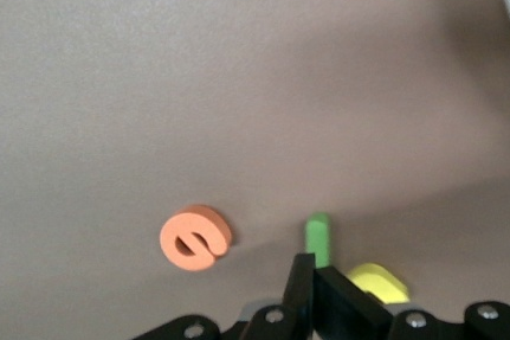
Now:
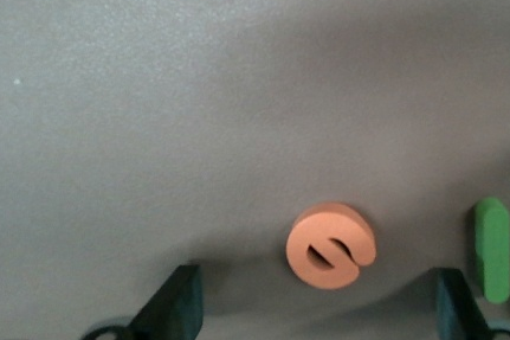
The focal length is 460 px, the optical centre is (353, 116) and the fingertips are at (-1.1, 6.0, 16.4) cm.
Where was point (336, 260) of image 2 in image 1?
[197, 249]
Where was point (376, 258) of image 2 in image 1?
[227, 250]
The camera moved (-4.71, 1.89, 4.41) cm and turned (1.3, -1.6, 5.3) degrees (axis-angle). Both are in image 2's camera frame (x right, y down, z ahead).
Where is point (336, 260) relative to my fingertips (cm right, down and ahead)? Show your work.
In image 1: (197, 249)
Lens distortion: small
Corrected for the turn = (197, 249) rotated by (-1.3, 1.6, -5.3) degrees = (223, 272)
Shift in x = 223 - 336 = -113 px
Pixels from centre = 223 - 353 = -130 px
Depth = (focal length · move right - pixels from centre · move ahead) / shift = (460 · (-4.71) - (-130) · 4.41) / (-113) = (-2166.6 - (-573.3)) / (-113) = -1593.3 / (-113) = 14.1 cm
Right of the camera = (x - centre x) · depth / focal length = (336 - 353) · 14.1 / 460 = -0.5 cm
Down from the camera = (y - centre y) · depth / focal length = (260 - 116) · 14.1 / 460 = 4.4 cm
From the fingertips = (right, down, depth) - fingertips = (-0.5, 4.4, 14.1) - (-1.1, 6.0, 16.4) = (0.6, -1.6, -2.3) cm
Would the fingertips close on that exact spot? maybe
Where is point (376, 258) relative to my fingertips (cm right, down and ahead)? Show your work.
In image 1: (227, 250)
Lens distortion: small
Corrected for the turn = (227, 250) rotated by (-1.3, 1.6, -5.3) degrees = (253, 271)
Shift in x = 253 - 376 = -123 px
Pixels from centre = 253 - 353 = -100 px
Depth = (focal length · move right - pixels from centre · move ahead) / shift = (460 · (-4.71) - (-100) · 4.41) / (-123) = (-2166.6 - (-441)) / (-123) = -1725.6 / (-123) = 14.0 cm
Right of the camera = (x - centre x) · depth / focal length = (376 - 353) · 14.0 / 460 = 0.7 cm
Down from the camera = (y - centre y) · depth / focal length = (258 - 116) · 14.0 / 460 = 4.3 cm
From the fingertips = (right, down, depth) - fingertips = (0.7, 4.3, 14.0) - (-1.1, 6.0, 16.4) = (1.8, -1.7, -2.4) cm
Would the fingertips close on that exact spot? no
